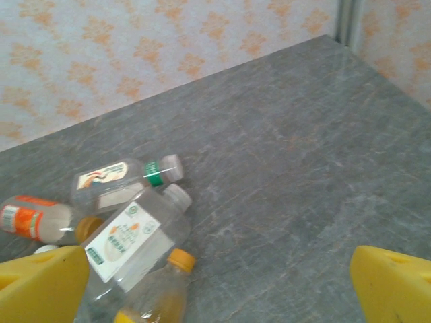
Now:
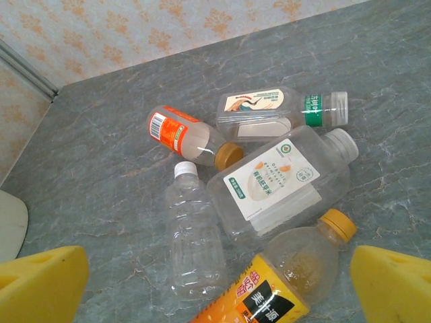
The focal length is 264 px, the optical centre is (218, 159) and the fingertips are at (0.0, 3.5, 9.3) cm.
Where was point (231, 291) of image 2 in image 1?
out of view
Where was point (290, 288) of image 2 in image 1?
out of view
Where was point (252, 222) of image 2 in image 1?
[111, 282]
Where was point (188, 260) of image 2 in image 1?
out of view
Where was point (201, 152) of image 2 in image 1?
[64, 232]
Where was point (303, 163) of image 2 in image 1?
[147, 218]
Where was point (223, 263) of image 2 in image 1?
out of view
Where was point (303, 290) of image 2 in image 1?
out of view
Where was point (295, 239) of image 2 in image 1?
[147, 283]
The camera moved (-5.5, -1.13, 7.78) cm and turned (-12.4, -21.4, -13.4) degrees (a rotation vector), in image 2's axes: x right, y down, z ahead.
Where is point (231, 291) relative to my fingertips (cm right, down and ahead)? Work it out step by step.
Match in image 1: out of view, so can't triangulate
Depth by eye ≈ 23.3 cm
Right of the camera ≈ 1.2 cm
Down from the camera ≈ 11.8 cm
From the fingertips = (right, down, depth) - fingertips = (1.2, 11.8, 23.3) - (0.0, 3.5, 9.3) = (1.2, 8.3, 14.0) cm
Is that point where the fingertips would close? no
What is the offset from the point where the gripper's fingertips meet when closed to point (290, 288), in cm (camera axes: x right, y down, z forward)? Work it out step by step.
Match in image 1: out of view, so can't triangulate
Depth by eye ≈ 21.1 cm
Right of the camera = (x - centre x) * depth / focal length = (290 - 218) * 21.1 / 264 = 5.8 cm
Down from the camera = (y - centre y) * depth / focal length = (288 - 159) * 21.1 / 264 = 10.3 cm
From the fingertips = (right, down, depth) - fingertips = (5.8, 10.3, 21.1) - (0.0, 3.5, 9.3) = (5.8, 6.8, 11.8) cm
Is that point where the fingertips would close? no
